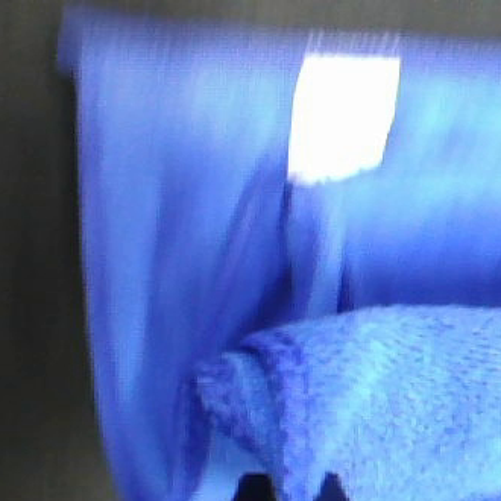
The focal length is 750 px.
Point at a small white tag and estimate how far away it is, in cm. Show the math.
Position in the image: (343, 119)
Edge pixels: (337, 179), (349, 55)
Size in the image = sqrt((349 - 337)^2 + (179 - 55)^2) = 125 px
Physical size: about 3.1 cm
Depth = focal length * physical size / size in the image = 750 * 3.1 / 125 = 18.6 cm
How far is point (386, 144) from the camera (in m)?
0.193
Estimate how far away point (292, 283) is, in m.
0.184
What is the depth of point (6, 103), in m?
0.165
